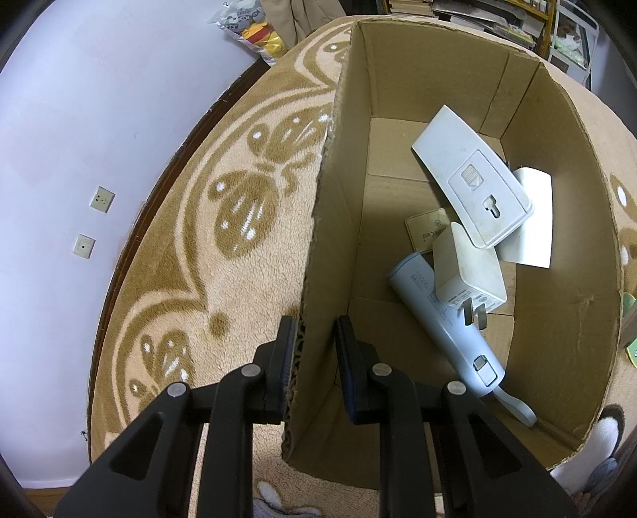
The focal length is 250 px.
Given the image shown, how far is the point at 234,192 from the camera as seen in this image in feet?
0.793

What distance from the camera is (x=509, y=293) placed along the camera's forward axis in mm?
141

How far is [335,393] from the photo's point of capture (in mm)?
146

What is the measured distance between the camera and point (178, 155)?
861 mm

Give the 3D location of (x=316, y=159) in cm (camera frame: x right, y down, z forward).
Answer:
(0.2, -9.5, 21.9)

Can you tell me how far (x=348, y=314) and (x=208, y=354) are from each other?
0.446ft

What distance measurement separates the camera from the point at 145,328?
0.239 metres

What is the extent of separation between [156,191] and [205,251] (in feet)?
2.858

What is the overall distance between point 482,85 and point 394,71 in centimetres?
7.3

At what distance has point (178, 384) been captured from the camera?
64 millimetres

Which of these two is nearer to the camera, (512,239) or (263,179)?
(512,239)

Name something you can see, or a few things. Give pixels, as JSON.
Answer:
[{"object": "half-filled cardboard box", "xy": [331, 223]}]

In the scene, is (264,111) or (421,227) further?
(264,111)

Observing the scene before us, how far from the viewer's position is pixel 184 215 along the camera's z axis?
260mm

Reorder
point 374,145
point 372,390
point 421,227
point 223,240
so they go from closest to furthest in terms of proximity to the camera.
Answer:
point 372,390, point 421,227, point 374,145, point 223,240

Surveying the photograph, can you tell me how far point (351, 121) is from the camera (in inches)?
4.15

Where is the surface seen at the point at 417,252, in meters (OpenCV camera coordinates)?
(0.063, -0.005, 0.144)

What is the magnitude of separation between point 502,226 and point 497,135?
12.7 centimetres
